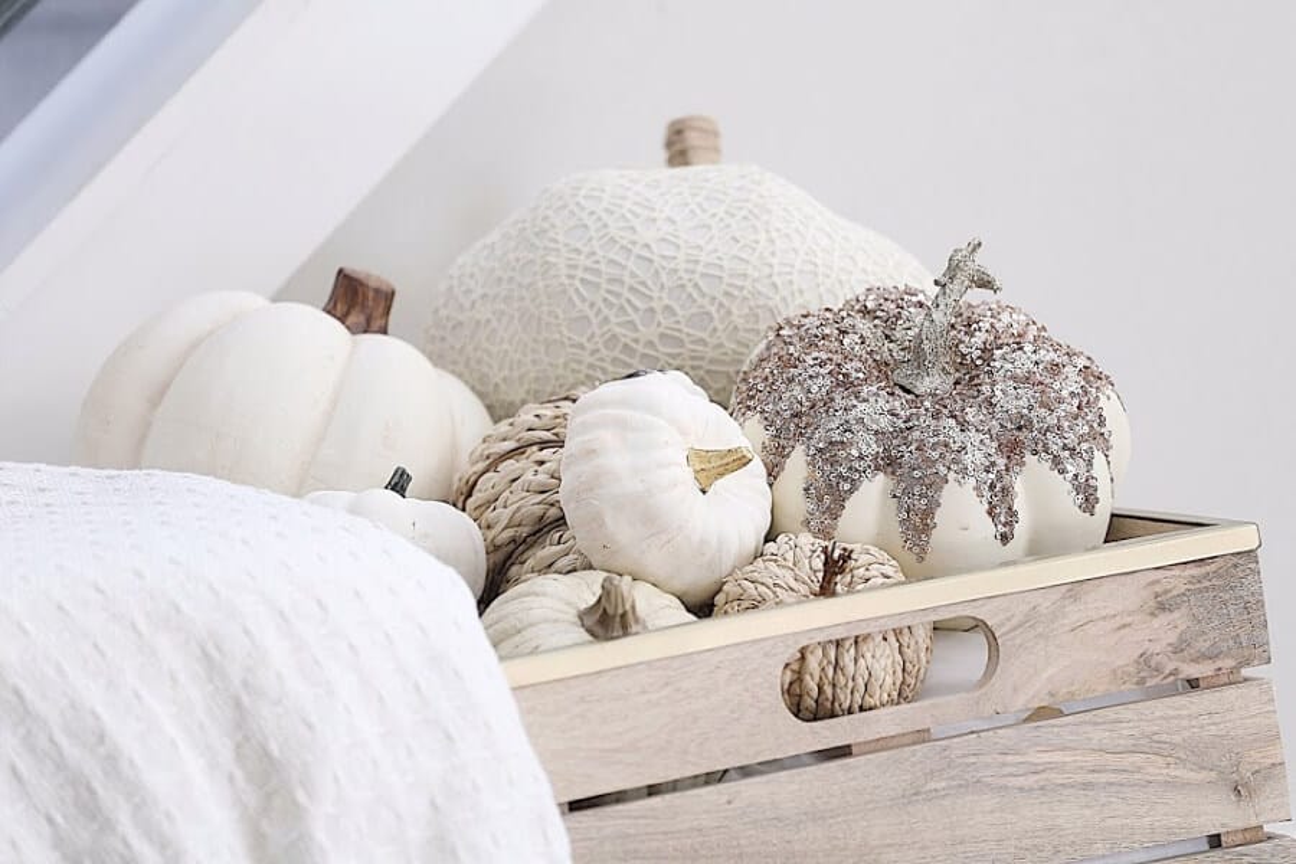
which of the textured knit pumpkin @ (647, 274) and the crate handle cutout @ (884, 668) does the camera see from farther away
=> the textured knit pumpkin
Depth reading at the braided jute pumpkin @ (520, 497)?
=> 1.023 meters
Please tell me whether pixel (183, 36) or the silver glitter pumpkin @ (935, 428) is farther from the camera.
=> pixel (183, 36)
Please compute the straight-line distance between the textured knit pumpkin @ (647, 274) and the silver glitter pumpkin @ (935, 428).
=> 0.233 meters
